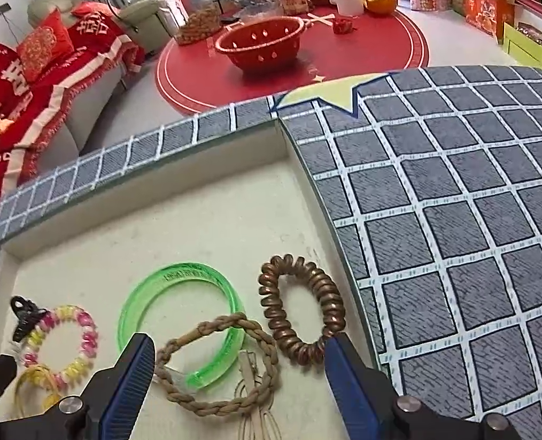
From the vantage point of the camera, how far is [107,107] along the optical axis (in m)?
1.827

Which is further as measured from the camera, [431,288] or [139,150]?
[139,150]

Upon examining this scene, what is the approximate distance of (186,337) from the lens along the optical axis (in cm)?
14.7

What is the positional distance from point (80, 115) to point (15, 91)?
2.181 ft

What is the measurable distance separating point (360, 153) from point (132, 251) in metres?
0.181

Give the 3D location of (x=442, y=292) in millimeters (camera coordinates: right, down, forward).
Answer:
(92, 36, 155)

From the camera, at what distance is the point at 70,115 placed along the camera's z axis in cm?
117.5

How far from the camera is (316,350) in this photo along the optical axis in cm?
14.1

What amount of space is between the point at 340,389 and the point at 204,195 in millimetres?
177

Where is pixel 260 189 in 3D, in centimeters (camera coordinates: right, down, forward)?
(-0.7, -2.1, 23.0)

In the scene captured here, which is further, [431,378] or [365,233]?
[365,233]

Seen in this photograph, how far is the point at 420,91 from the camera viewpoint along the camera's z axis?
0.875 feet

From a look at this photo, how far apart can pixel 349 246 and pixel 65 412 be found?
163 mm

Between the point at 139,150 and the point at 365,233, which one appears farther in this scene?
the point at 139,150

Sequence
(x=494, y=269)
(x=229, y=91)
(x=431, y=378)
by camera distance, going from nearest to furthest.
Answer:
(x=431, y=378), (x=494, y=269), (x=229, y=91)

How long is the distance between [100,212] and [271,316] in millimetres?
174

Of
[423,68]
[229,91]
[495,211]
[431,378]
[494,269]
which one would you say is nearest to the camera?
[431,378]

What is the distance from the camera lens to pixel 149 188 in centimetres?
23.9

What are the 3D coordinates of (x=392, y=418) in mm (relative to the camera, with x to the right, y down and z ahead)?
(33, 50, 69)

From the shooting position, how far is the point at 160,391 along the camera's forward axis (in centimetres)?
15.3

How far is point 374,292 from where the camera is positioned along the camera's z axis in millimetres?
166

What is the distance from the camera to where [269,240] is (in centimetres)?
20.2

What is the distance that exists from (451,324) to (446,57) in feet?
5.429
